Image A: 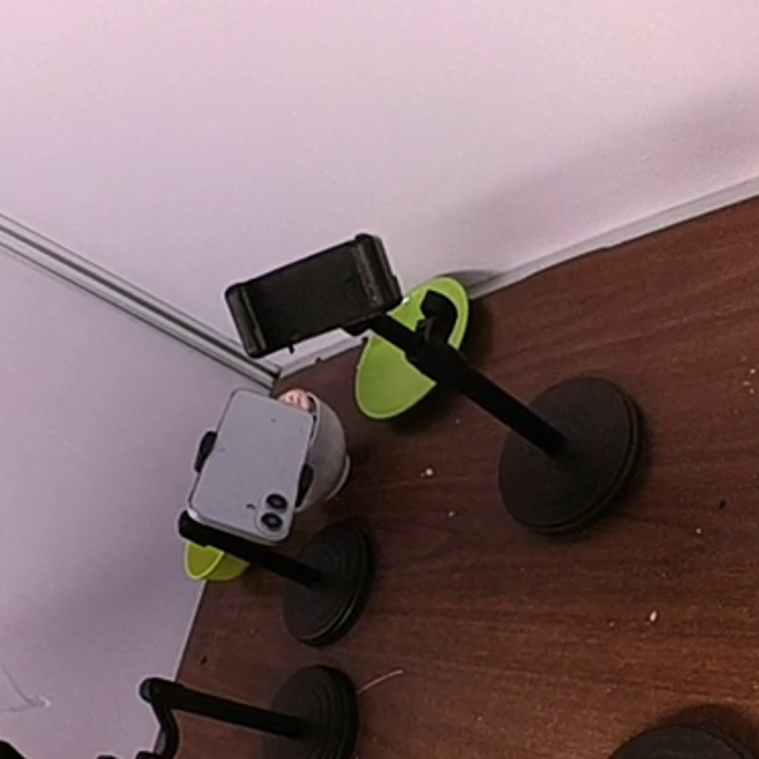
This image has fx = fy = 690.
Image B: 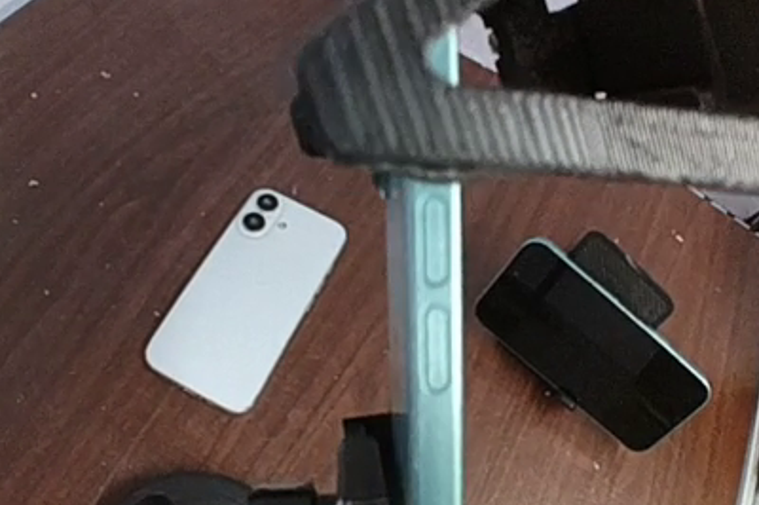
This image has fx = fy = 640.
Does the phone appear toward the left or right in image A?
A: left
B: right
A
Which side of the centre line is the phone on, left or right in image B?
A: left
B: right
A
